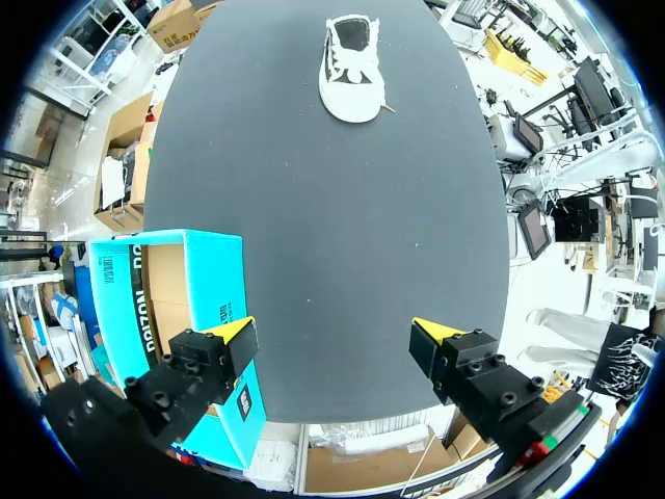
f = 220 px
What is the distance between the camera and the spot at pixel (x=388, y=320)? Tell me briefly.
=> Around 31.9 centimeters.
please estimate depth for the spot at pixel (x=362, y=312)
Tell me briefly.
=> Around 31.7 centimeters.
For this image, is the spot at pixel (x=318, y=377) less than 20 centimeters away from the camera? True or false?
=> False
The spot at pixel (x=288, y=108) farther than the spot at pixel (x=202, y=254) by? Tell me briefly.
=> Looks like 11.7 centimeters.
